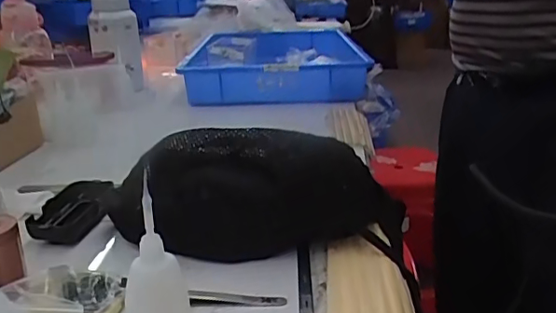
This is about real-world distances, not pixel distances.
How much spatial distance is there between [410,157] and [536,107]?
92.9 cm

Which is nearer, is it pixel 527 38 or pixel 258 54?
pixel 527 38

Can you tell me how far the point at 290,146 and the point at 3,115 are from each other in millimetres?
414

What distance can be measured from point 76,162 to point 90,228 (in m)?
0.337

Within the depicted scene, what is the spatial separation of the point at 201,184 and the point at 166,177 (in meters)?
0.035

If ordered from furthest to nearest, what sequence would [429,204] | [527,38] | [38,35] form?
[429,204], [38,35], [527,38]

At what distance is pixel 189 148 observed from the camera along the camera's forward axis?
1.720ft

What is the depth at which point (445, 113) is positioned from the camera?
2.915 ft

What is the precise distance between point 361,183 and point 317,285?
0.112 metres

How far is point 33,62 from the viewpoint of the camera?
1.026m

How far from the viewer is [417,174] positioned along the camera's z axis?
5.048 feet

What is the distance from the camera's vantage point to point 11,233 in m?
0.426

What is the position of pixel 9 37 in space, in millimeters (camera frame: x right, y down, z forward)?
(-540, -239, 1076)

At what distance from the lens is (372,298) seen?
41.7cm

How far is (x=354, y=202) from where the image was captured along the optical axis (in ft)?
1.666

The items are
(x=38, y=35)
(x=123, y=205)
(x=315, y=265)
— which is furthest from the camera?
(x=38, y=35)

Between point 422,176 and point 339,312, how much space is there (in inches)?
46.30

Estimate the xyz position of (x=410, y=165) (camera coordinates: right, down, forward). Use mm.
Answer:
(395, 26, 1588)

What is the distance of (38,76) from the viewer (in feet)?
3.177

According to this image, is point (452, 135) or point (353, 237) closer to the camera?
point (353, 237)

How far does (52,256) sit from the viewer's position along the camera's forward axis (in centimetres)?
52.3

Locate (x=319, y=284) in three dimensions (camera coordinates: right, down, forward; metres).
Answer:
(0.035, 0.107, 0.446)

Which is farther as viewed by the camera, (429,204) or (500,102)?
(429,204)
